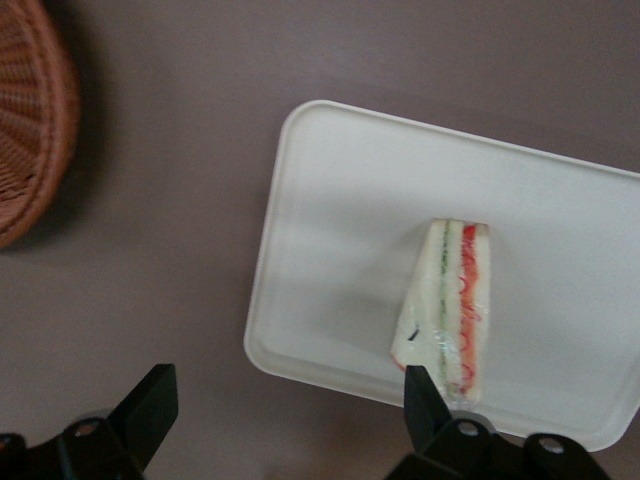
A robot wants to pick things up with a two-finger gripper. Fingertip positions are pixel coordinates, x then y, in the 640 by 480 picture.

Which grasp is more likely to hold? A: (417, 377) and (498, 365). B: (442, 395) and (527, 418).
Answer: A

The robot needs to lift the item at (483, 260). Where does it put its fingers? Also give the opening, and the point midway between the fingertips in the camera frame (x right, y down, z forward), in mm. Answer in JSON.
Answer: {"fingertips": [[409, 360], [486, 365]], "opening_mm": 59, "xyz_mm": [97, 91, 299]}

